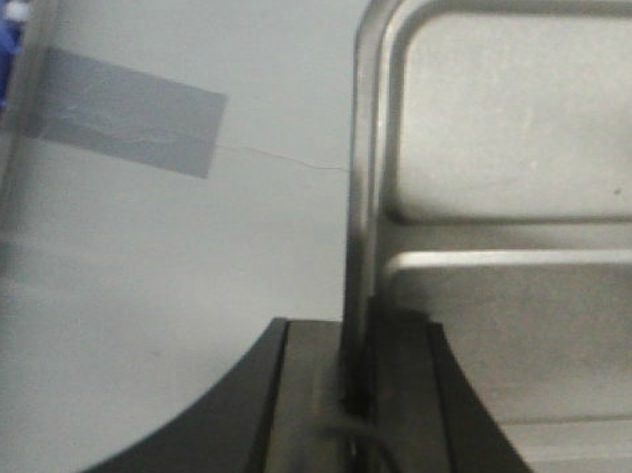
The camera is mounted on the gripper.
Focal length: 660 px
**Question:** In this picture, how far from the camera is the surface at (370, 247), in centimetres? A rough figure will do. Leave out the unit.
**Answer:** 12

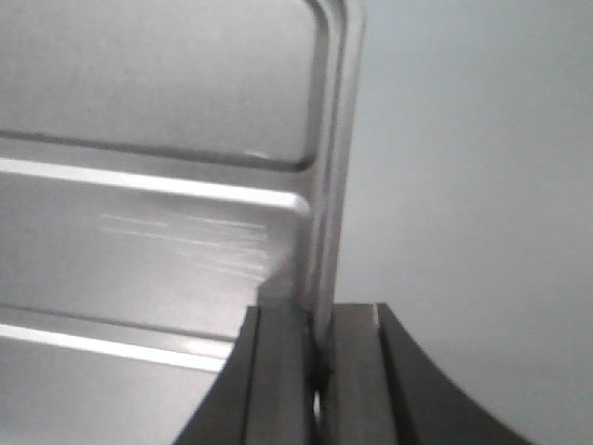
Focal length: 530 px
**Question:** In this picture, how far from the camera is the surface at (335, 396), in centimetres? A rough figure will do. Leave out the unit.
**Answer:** 9

